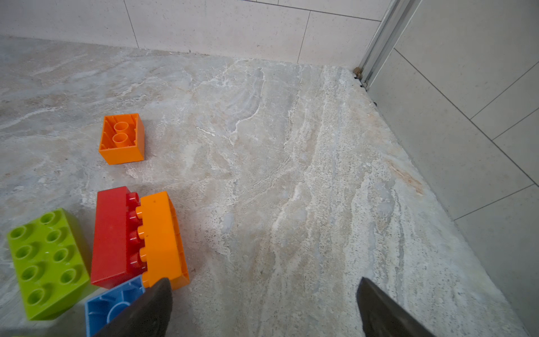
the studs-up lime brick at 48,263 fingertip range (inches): 5.6
